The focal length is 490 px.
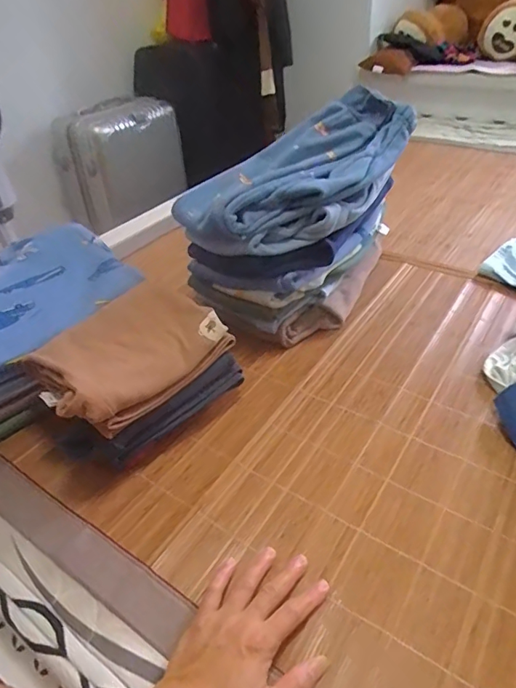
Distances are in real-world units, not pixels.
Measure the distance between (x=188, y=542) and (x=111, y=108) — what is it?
1.354 metres

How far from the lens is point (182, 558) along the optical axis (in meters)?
0.471

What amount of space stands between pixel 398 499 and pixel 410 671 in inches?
6.36

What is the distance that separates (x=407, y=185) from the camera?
44.62 inches

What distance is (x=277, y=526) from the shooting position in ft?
1.625

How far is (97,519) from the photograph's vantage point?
0.505m

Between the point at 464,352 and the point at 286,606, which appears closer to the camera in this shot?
the point at 286,606

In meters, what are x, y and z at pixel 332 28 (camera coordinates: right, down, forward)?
(0.232, -0.983, 1.515)

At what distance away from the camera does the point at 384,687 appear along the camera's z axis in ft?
1.252

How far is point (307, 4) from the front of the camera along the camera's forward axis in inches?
58.06

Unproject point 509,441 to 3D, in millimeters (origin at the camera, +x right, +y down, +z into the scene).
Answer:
(288, 112, 555)

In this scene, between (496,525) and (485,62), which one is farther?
(485,62)

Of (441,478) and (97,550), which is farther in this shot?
(441,478)

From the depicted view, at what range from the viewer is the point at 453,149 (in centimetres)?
131.9

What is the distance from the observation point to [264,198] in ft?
2.034

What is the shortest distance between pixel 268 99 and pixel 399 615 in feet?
5.232

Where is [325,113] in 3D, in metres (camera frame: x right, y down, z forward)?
(0.100, -0.342, 0.720)

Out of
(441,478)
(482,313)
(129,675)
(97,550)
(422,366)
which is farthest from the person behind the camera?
(482,313)

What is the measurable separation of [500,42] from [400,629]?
164.5 centimetres

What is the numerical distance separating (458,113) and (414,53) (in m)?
0.304

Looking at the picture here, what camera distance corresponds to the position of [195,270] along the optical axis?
73.3cm

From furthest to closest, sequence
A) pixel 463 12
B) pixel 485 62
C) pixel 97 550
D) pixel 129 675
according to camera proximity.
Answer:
pixel 463 12 → pixel 485 62 → pixel 97 550 → pixel 129 675
